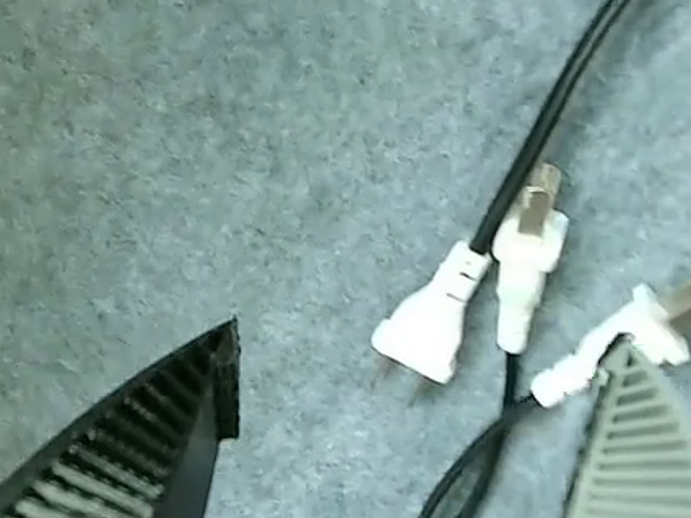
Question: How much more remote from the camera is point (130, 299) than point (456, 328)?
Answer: 3.3 cm

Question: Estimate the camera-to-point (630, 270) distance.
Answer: 19.7 cm

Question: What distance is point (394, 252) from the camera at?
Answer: 20.9 cm

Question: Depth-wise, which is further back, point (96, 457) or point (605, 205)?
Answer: point (605, 205)

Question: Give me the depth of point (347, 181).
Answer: 20.4 cm

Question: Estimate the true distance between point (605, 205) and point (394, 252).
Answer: 5.5 cm

